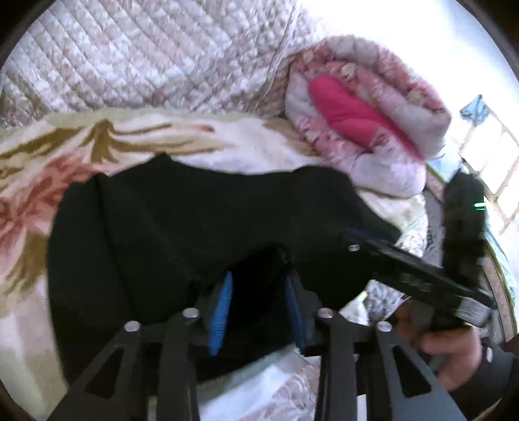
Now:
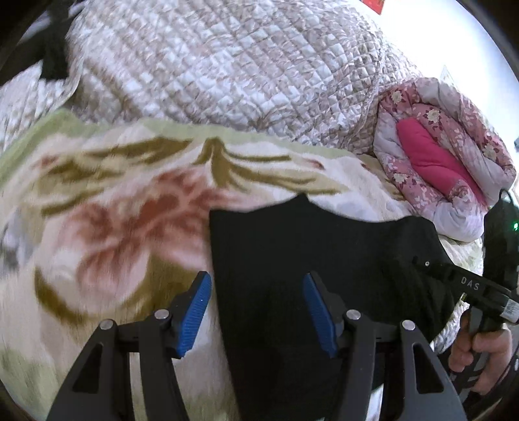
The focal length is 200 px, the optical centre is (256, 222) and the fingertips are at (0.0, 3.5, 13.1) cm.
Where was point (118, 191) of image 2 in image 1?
[17, 183]
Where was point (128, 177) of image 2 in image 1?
[27, 170]
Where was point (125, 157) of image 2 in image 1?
[26, 153]
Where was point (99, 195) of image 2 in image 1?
[5, 190]
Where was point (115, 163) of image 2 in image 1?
[18, 160]
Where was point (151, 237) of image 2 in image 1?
[28, 216]
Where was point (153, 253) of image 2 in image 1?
[28, 229]
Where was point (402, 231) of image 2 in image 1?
[300, 184]
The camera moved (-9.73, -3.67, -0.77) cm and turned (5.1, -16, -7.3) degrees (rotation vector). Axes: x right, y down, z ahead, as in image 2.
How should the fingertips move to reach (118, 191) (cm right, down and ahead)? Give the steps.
Match in image 1: (17, 183)
Lens distortion: too large to triangulate
Estimated depth ≈ 20.4 cm
Right of the camera ≈ -17.3 cm
Down from the camera ≈ -3.9 cm
Offset = (right, down, depth) - fingertips = (-17.3, -3.9, 20.4) - (0.0, 3.5, 13.1) = (-17.3, -7.4, 7.3) cm
Would closing now pinch that exact spot? no
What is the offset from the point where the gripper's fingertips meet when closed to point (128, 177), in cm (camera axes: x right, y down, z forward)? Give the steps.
Match in image 1: (27, 170)
Lens distortion: too large to triangulate
Estimated depth ≈ 22.4 cm
Right of the camera ≈ -17.2 cm
Down from the camera ≈ -6.1 cm
Offset = (right, down, depth) - fingertips = (-17.2, -6.1, 22.4) - (0.0, 3.5, 13.1) = (-17.2, -9.6, 9.3) cm
Would closing now pinch that exact spot? no
